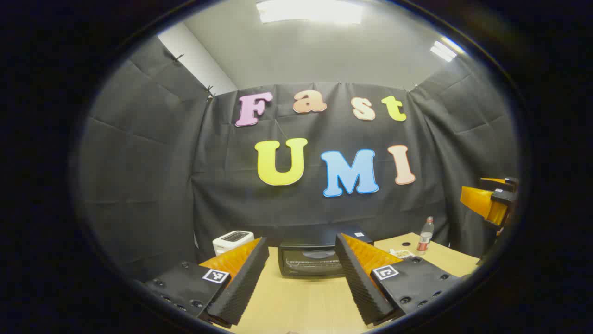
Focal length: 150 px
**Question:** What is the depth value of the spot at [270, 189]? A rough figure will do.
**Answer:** 91 centimetres

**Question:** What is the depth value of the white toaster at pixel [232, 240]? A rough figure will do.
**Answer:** 56 centimetres

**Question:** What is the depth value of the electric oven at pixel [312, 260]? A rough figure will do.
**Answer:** 46 centimetres

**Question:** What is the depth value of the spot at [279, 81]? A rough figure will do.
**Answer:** 215 centimetres

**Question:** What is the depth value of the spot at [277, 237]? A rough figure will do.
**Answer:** 85 centimetres

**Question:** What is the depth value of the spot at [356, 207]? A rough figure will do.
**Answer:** 84 centimetres

